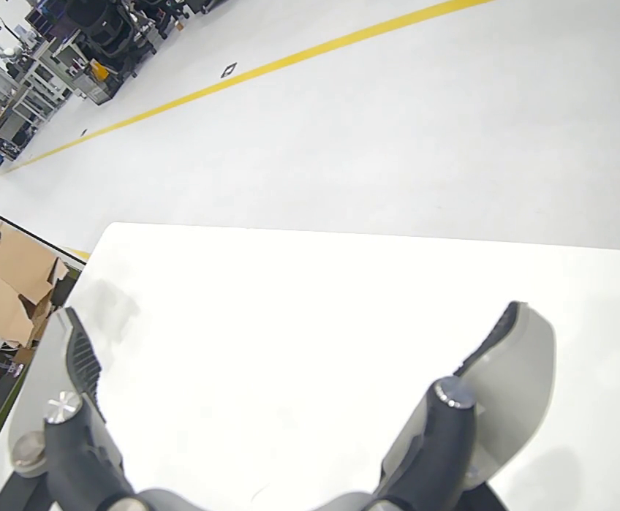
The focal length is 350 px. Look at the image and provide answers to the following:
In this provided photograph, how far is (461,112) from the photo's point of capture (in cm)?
129.4

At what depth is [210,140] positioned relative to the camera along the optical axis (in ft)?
7.02

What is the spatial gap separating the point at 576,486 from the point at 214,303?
423 mm

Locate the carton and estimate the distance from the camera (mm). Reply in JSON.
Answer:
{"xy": [15, 288], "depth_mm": 519}

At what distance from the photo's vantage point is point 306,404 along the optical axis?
34.6 cm

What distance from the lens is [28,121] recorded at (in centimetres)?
465.7

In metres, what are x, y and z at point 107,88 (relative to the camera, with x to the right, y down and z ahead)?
(-2.286, -1.907, 3.759)

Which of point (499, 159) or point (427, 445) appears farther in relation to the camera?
point (499, 159)

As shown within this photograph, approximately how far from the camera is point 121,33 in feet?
11.72

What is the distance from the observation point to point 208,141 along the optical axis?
215.7 centimetres

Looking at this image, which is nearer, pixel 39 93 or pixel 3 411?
pixel 3 411

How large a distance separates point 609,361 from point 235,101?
2374 mm

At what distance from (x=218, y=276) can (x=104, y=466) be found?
0.46 metres

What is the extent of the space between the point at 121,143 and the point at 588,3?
3161 millimetres

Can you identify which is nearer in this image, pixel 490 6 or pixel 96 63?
pixel 490 6

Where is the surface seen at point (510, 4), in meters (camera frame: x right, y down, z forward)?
(0.796, -0.998, 1.457)

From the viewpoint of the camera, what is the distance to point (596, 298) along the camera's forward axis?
273 millimetres

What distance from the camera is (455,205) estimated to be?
43.96 inches
